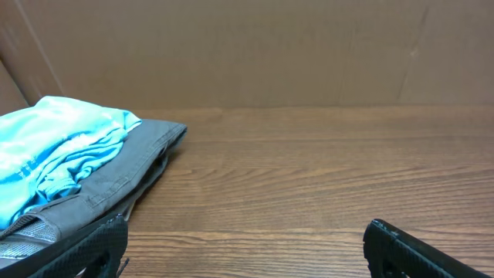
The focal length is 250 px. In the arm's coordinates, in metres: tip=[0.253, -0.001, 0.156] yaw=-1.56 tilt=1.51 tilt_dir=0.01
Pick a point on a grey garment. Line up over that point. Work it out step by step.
Grey garment: at (127, 174)
Where the gripper would land: below the picture
Offset right in the picture ≈ -0.145 m
Offset up in the picture ≈ 0.175 m
Picture right, in the arm's axes = (cos(yaw), sin(yaw)) = (cos(-1.56), sin(-1.56)) = (0.011, -1.000)
Picture up, in the arm's axes = (-sin(yaw), cos(yaw)) = (1.000, 0.011)
Move = offset right · picture right + offset up · picture up = -0.145 · (0.011, -1.000) + 0.175 · (1.000, 0.011) = (0.173, 0.147) m
New position = tip + move = (0.253, -0.001) + (0.173, 0.147) = (0.426, 0.146) m
Distance to move = √(0.173² + 0.147²) = 0.227 m
Lined up already (within 0.02 m)? 0.227 ≥ 0.02, so no
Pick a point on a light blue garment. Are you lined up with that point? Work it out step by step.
Light blue garment: at (62, 135)
Where the gripper would land: below the picture
Offset right in the picture ≈ -0.231 m
Offset up in the picture ≈ 0.206 m
Picture right, in the arm's axes = (cos(yaw), sin(yaw)) = (cos(-1.56), sin(-1.56)) = (0.011, -1.000)
Picture up, in the arm's axes = (-sin(yaw), cos(yaw)) = (1.000, 0.011)
Move = offset right · picture right + offset up · picture up = -0.231 · (0.011, -1.000) + 0.206 · (1.000, 0.011) = (0.203, 0.233) m
New position = tip + move = (0.253, -0.001) + (0.203, 0.233) = (0.456, 0.232) m
Distance to move = √(0.203² + 0.233²) = 0.309 m
Lined up (within 0.02 m)? 0.309 ≥ 0.02, so no
